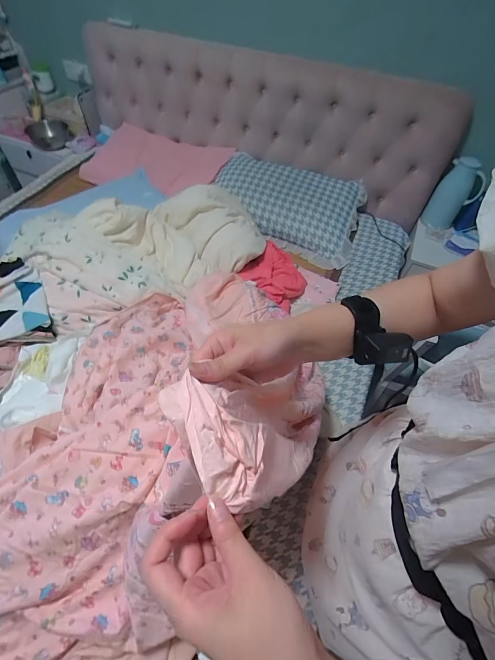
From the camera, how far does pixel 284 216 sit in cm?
142.0

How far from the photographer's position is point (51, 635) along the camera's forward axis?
0.61 m

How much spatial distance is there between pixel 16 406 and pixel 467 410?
92.3 cm

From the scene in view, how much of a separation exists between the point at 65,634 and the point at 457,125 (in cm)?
189.7

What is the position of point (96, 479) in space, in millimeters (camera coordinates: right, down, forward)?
(-301, 297, 635)

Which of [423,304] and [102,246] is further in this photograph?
[102,246]

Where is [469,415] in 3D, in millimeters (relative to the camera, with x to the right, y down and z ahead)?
(189, 73, 271)

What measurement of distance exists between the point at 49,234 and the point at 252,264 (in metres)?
0.71

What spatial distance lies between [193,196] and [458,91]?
1092mm

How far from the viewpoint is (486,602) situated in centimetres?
25.6

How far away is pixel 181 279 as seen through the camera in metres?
1.07

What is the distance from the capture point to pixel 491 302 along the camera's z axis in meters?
0.34

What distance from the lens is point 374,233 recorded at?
4.869ft

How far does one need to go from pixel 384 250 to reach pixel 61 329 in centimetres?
130.6

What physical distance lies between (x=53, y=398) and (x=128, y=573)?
18.67 inches

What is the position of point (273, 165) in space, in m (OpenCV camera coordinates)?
(0.122, -0.777, 1.510)

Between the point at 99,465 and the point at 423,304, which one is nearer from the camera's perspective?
the point at 423,304

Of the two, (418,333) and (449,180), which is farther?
(449,180)

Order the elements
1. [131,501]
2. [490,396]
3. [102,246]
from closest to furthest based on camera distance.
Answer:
[490,396] → [131,501] → [102,246]

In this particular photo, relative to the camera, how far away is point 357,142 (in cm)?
140.7

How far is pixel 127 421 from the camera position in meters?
0.68

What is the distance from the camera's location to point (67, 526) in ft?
1.99

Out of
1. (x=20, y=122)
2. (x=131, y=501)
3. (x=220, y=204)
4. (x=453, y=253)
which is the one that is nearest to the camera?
(x=131, y=501)
